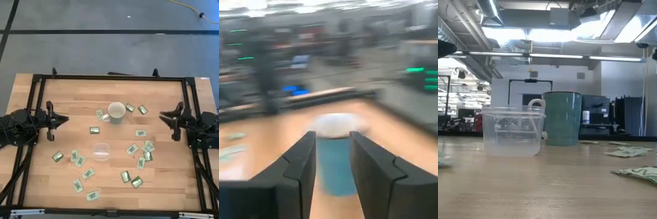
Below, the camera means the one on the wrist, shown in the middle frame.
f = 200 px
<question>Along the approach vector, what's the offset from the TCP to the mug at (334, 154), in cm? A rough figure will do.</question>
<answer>16 centimeters forward.</answer>
